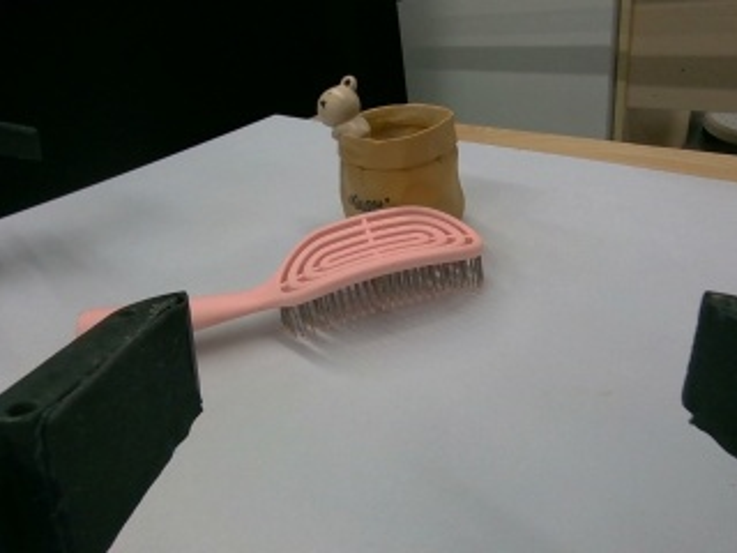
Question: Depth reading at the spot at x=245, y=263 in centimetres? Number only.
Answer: 35.6

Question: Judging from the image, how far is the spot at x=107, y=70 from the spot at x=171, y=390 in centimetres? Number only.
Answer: 134.4

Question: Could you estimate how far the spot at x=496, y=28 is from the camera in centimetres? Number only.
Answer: 147.6

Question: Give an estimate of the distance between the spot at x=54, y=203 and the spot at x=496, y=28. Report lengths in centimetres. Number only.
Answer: 134.2

